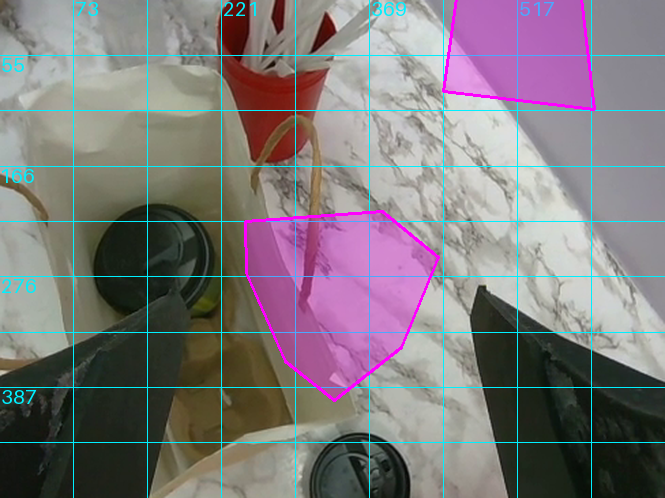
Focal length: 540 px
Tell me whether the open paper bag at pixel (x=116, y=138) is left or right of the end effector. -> left
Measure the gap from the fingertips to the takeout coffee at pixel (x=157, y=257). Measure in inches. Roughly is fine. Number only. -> 11
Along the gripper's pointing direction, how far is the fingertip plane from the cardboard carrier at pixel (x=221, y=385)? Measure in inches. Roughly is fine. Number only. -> 5
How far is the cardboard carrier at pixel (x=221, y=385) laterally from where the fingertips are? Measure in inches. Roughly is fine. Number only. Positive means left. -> +4
